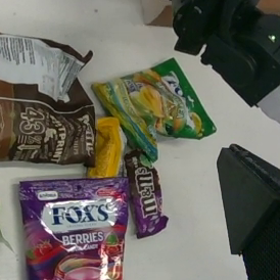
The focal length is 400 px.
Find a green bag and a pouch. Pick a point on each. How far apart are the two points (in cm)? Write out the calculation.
Green bag: at (160, 105), depth ≈ 54.9 cm
Pouch: at (79, 251), depth ≈ 45.4 cm
Difference in the image plane ≈ 19.6 cm
Depth difference = 54.9 - 45.4 = 9.5 cm
Distance = √(difference in the image plane² + depth difference²) = √(19.6² + 9.5²) = 21.8 cm
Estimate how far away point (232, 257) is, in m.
0.642
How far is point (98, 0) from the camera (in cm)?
59.6
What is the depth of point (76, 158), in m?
0.481
